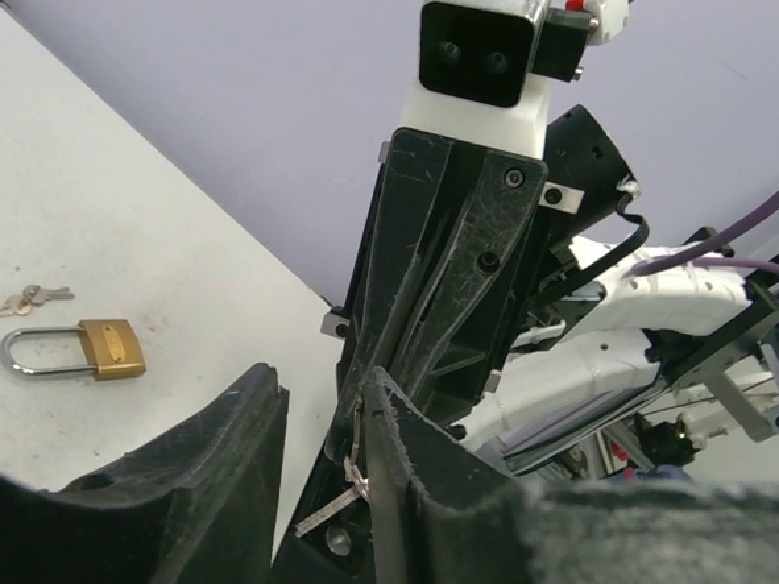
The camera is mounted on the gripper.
Input: To set a sponge in the opposite half of the image from the key seen at [19, 305], should the robot put it in the left or right half?
Output: Right.
Input: If this photo were printed and then turned round through a half circle, which side would the key seen at [19, 305] be on, right or left?
Output: Right.
